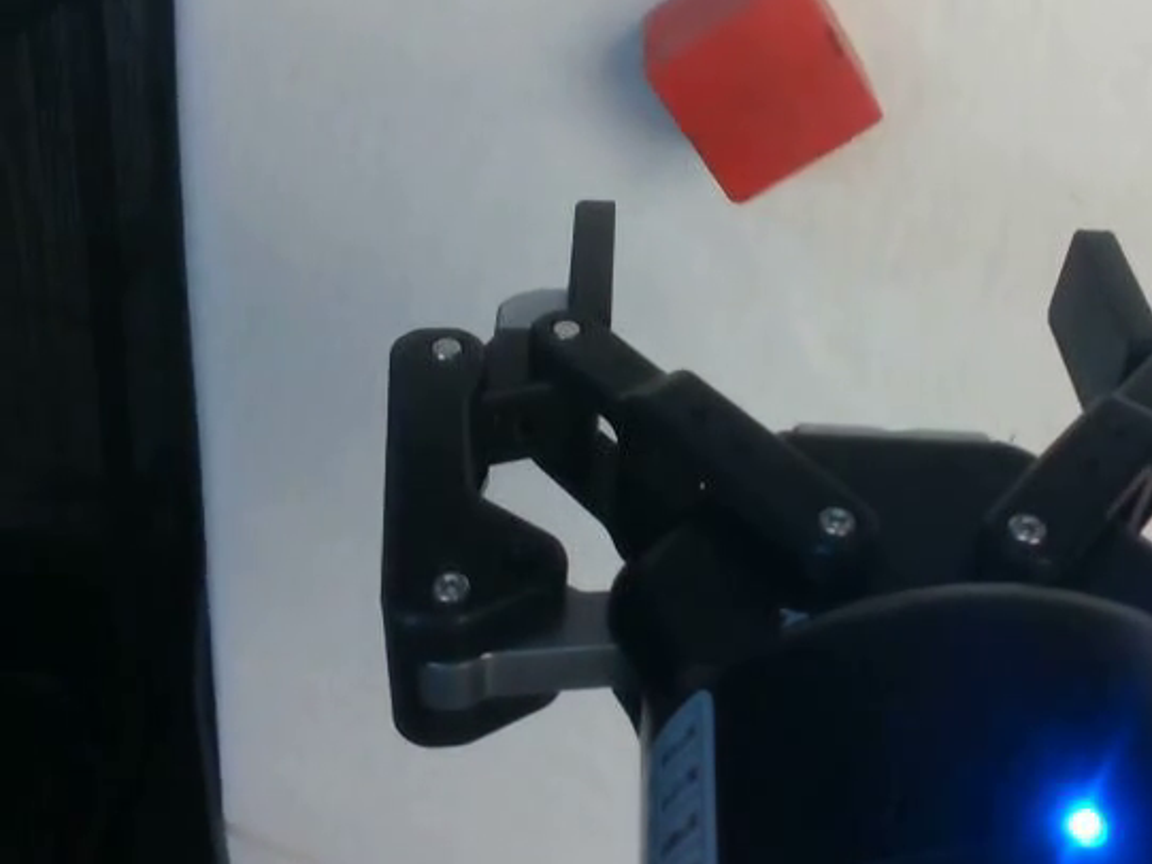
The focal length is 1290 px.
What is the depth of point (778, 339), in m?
0.455
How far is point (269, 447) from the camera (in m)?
0.478
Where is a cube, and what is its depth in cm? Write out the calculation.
Location: (761, 60)
Edge pixels: (670, 113), (836, 16)
Size in pixels = √((836 − 670)² + (113 − 16)²) = 192 px
Physical size ≈ 5.0 cm
Distance from the camera = focal length × physical size ÷ size in pixels = 1290 × 5.0 ÷ 192 = 33.6 cm
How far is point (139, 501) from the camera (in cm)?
141.4
